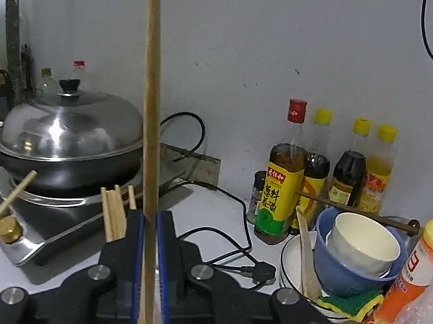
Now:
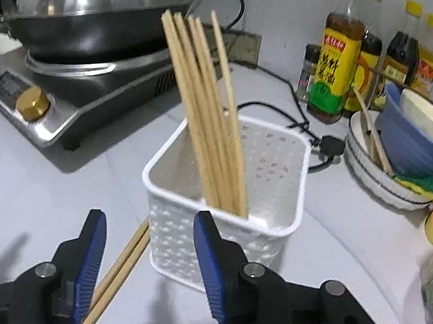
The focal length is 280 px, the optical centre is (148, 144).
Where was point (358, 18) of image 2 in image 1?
[303, 146]
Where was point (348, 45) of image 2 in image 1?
[288, 176]
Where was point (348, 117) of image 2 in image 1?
[296, 235]
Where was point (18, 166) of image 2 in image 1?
out of view
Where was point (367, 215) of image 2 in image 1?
out of view
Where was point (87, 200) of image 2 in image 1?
hidden
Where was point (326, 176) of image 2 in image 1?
hidden
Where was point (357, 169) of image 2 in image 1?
hidden
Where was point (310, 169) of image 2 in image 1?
hidden
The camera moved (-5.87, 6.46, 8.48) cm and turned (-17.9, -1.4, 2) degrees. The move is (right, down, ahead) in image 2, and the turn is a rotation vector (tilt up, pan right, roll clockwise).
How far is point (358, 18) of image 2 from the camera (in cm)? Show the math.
Same point in image 1: (303, 146)
Lens distortion: too large to triangulate
Depth ≈ 29.6 cm
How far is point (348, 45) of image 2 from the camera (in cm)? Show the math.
Same point in image 1: (288, 176)
Lens distortion: too large to triangulate
Depth ≈ 31.3 cm
